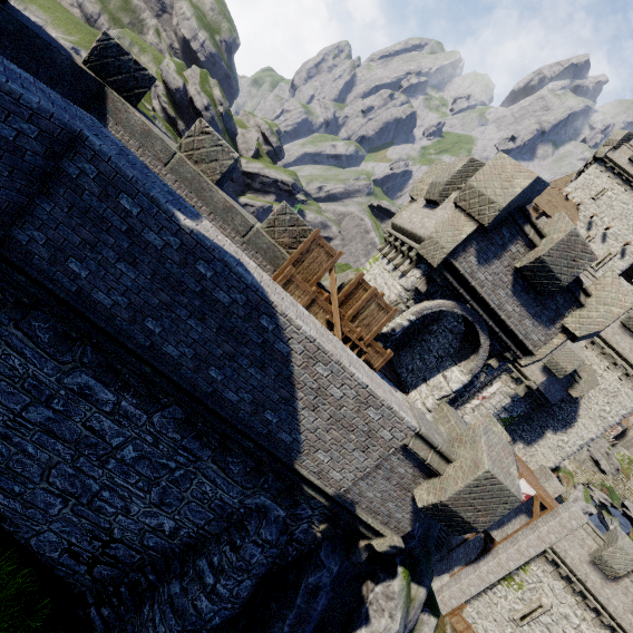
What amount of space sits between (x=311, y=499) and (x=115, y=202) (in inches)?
310

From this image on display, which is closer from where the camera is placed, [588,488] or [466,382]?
[466,382]

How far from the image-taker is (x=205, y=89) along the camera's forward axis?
175 feet

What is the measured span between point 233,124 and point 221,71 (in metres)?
23.0

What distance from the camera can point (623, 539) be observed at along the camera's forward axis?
20423mm

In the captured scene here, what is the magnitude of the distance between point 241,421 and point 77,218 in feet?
15.7

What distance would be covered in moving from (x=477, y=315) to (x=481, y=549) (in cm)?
2027

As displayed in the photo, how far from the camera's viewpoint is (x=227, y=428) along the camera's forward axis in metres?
7.72

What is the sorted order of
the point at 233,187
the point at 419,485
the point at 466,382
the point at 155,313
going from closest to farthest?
the point at 155,313 → the point at 419,485 → the point at 466,382 → the point at 233,187

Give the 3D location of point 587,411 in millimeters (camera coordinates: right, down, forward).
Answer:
(20062, 6982, 26406)

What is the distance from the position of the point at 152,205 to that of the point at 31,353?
13.9ft

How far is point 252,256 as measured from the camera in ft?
33.7

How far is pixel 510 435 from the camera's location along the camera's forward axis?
92.1ft

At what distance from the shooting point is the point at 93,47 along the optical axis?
819 centimetres

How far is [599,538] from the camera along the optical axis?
20.8 metres

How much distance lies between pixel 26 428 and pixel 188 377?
413 centimetres

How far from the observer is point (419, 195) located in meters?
14.8

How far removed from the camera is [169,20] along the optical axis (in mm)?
66564

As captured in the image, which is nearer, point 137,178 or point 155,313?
point 137,178

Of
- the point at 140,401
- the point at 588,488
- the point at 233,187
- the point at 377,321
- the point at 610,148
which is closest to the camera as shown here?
the point at 140,401

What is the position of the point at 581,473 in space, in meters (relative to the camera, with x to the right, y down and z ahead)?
(36.63, 21.54, 49.80)

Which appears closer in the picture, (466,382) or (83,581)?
(83,581)

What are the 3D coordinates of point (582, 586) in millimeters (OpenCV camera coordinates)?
(15434, 15624, 21174)
